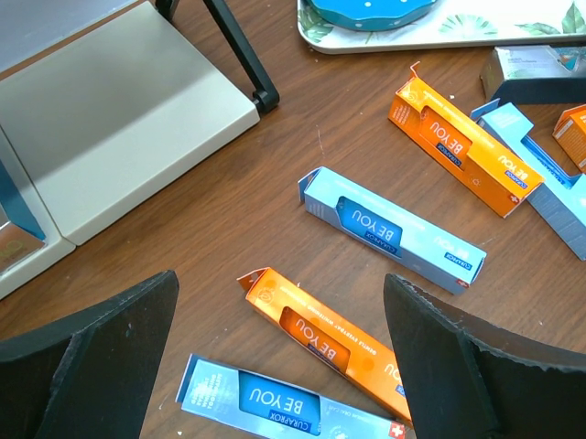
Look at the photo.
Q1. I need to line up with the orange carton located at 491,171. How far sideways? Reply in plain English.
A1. I'd say 18.2cm right.

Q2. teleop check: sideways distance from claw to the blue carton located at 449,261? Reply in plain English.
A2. My estimate is 13.0cm right.

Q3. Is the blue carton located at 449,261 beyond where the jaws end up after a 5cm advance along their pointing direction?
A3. Yes

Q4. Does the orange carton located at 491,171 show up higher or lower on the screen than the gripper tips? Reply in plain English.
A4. In the camera image, the orange carton located at 491,171 appears higher than the gripper tips.

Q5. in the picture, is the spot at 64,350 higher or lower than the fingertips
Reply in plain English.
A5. The spot at 64,350 is lower in the picture.

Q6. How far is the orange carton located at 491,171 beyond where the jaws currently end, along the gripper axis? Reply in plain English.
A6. 16.5cm in the pointing direction.

